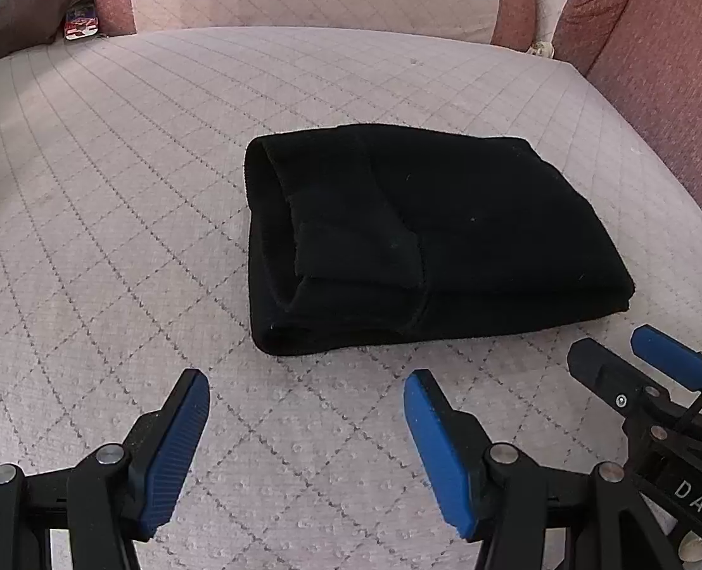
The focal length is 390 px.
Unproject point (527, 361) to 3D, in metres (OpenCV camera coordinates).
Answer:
(0.100, 0.043, 0.201)

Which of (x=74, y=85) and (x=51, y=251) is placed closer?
(x=51, y=251)

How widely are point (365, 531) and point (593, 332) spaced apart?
0.182 metres

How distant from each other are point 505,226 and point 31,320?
0.267m

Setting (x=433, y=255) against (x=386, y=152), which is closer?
(x=433, y=255)

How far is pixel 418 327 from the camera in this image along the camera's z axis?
16.4 cm

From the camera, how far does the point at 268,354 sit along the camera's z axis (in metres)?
0.185

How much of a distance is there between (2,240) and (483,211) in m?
0.318

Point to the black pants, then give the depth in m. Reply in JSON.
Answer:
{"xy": [424, 235], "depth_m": 0.170}

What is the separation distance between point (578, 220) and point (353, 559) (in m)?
0.215

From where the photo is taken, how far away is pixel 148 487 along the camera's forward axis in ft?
0.208

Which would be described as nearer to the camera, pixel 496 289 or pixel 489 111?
pixel 496 289

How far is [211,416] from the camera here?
16.1cm

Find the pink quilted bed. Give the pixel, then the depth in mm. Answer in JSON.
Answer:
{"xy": [106, 202], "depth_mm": 231}

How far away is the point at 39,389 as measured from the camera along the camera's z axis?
14.7cm

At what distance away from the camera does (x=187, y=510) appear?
0.136 meters

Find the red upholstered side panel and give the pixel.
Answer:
(701, 77)

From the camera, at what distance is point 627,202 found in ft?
1.042

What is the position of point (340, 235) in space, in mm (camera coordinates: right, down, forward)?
(-4, -20, 158)

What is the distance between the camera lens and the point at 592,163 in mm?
350
